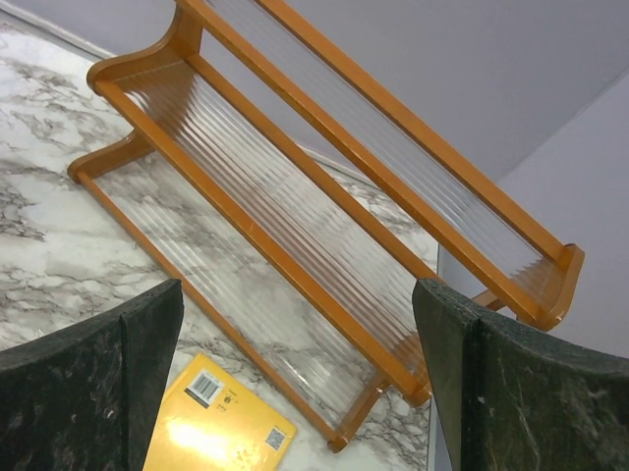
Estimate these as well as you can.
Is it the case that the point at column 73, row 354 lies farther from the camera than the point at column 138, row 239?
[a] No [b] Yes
a
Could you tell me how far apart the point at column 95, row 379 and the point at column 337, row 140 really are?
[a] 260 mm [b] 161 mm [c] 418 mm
a
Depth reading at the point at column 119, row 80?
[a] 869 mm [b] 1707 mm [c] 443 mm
c
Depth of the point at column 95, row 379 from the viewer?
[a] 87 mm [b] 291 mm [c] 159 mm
a
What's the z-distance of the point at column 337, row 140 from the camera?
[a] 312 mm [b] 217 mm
a
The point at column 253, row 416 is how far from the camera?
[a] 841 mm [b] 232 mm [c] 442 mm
c
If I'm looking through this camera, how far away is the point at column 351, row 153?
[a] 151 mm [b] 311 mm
b
